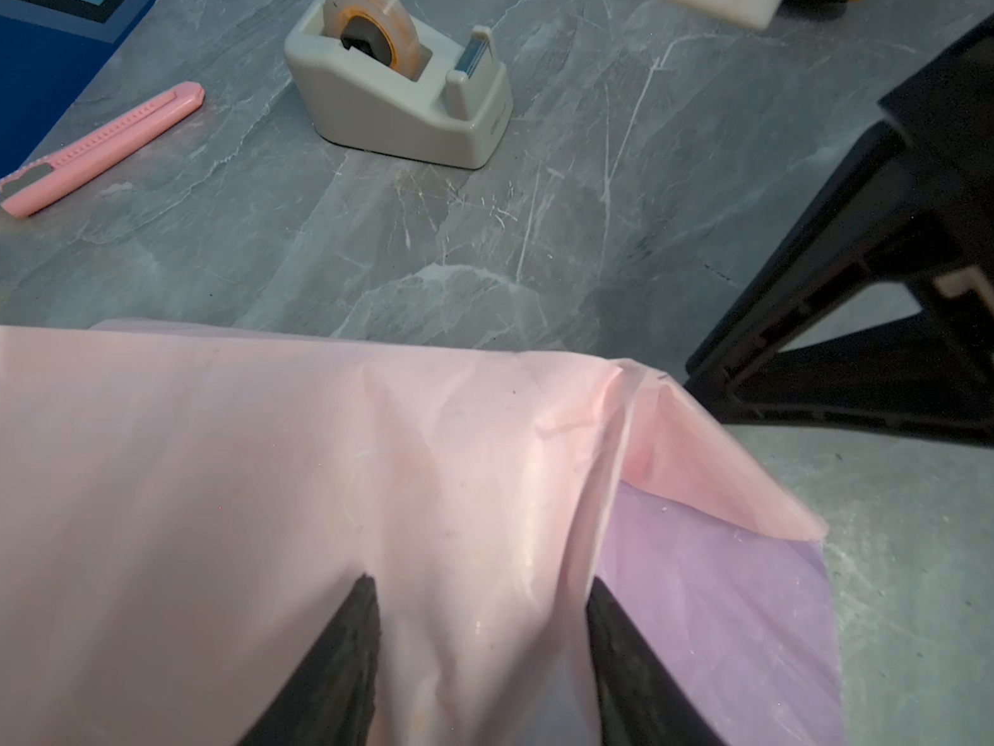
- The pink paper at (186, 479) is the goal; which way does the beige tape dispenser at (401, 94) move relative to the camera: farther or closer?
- Closer
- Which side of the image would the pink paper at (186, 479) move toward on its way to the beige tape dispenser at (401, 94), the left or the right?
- Right
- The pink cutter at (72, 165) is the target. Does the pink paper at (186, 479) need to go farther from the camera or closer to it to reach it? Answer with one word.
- Farther
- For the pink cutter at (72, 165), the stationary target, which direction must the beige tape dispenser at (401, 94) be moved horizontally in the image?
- Left
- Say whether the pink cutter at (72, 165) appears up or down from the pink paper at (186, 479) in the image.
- Up
